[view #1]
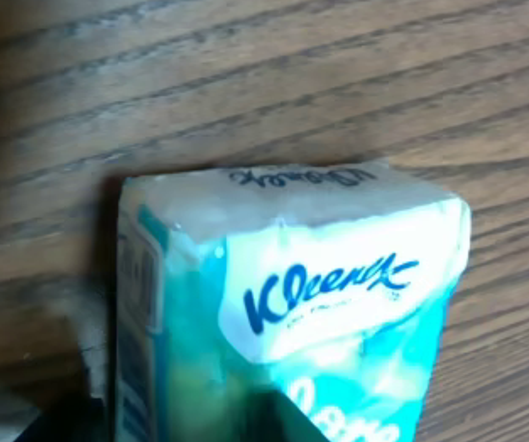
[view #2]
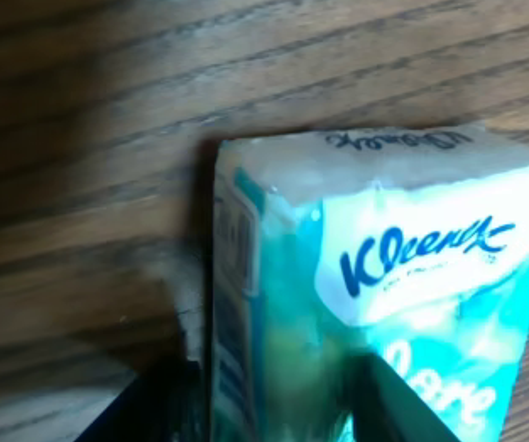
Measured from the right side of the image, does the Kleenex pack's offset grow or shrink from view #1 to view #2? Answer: shrink
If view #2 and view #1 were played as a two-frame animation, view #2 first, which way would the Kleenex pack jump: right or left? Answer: left
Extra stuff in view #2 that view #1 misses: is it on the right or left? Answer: left
